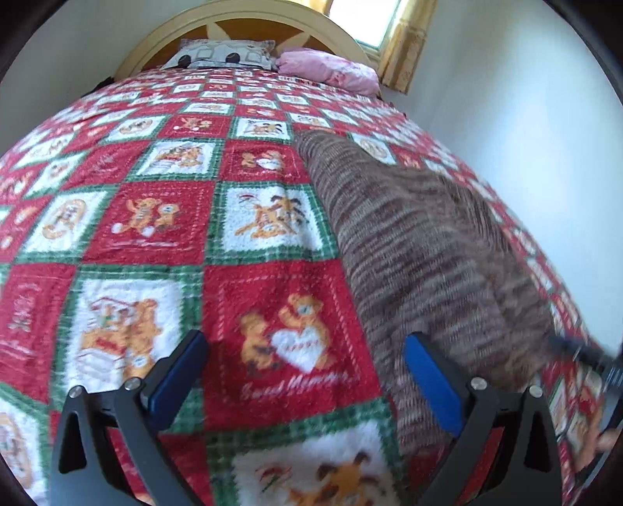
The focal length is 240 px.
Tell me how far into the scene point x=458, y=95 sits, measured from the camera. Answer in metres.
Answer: The depth is 1.292 m.
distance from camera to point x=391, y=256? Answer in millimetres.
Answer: The camera is 129 mm from point x=391, y=256.
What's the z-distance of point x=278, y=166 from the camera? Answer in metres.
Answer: 0.235 m from the camera.
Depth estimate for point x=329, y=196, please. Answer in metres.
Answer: It's 0.181 m away.
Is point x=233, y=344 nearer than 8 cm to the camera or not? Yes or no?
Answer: no
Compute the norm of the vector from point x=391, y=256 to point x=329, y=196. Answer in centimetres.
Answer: Looks like 7.7 cm.
